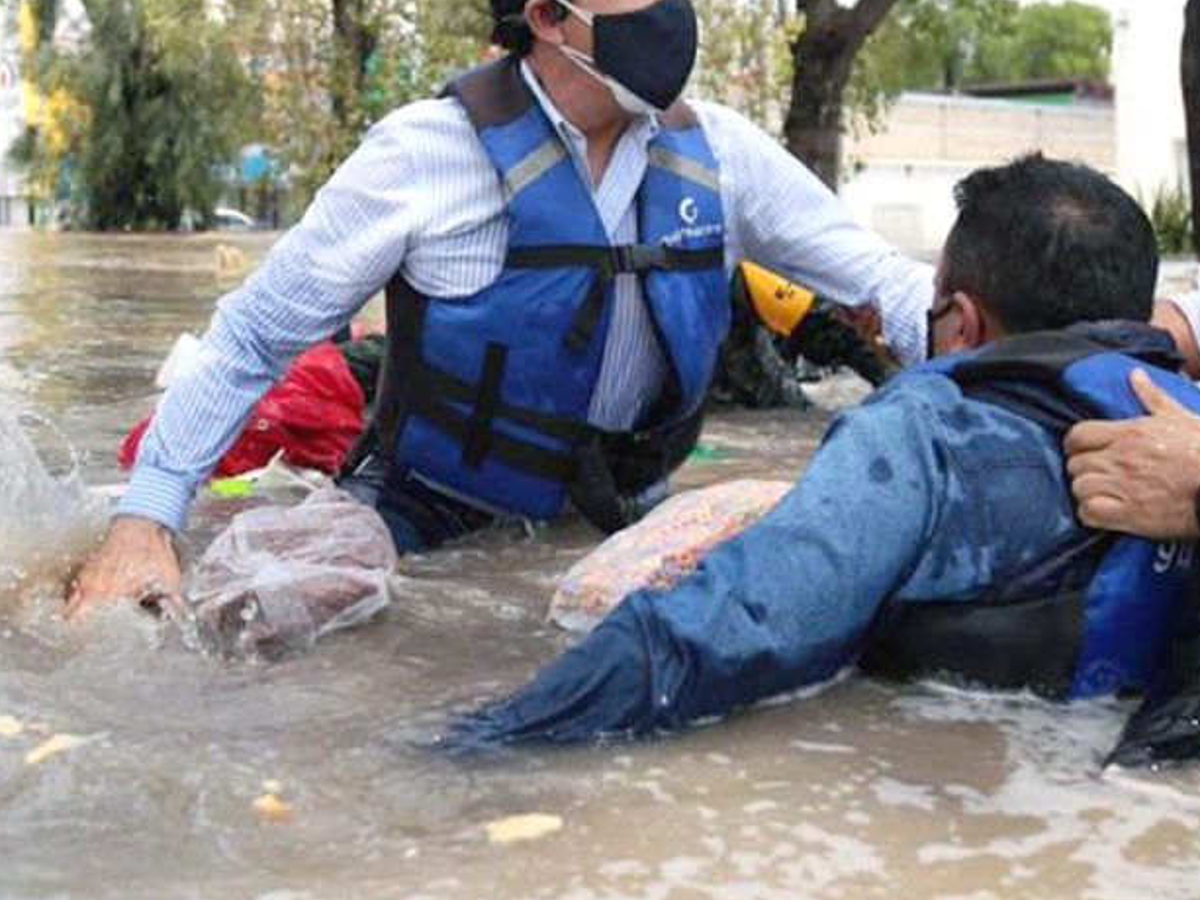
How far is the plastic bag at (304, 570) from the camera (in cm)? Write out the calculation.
Edge pixels: (185, 603), (393, 539)
Actual size ~ 37.3 cm
Size in the image = sqrt((393 - 185)**2 + (603 - 539)**2) = 218 px
Focal length ~ 1780 px
Depth = focal length * actual size / size in the image = 1780 * 37.3 / 218 = 304.6 cm
